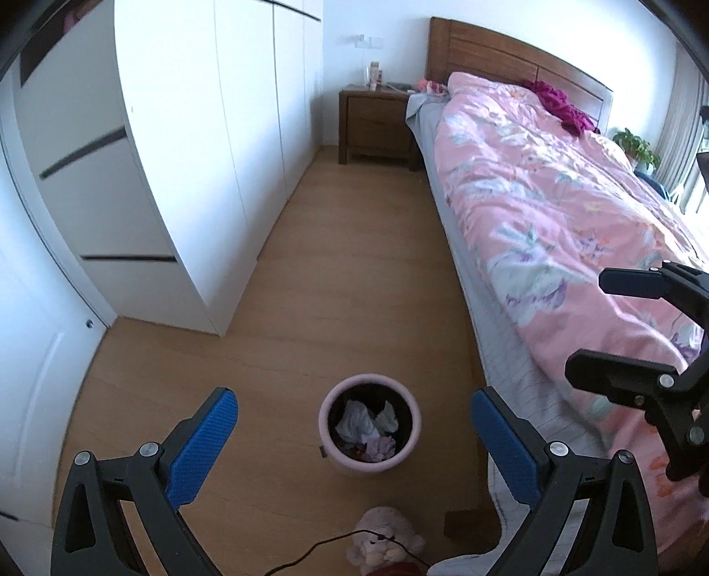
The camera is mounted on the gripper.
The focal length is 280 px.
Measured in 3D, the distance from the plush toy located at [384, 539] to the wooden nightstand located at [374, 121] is 1.77 meters.
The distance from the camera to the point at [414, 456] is 0.59 meters.
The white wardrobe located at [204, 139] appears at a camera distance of 0.56 meters.
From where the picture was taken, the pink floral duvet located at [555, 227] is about 0.37 meters away.
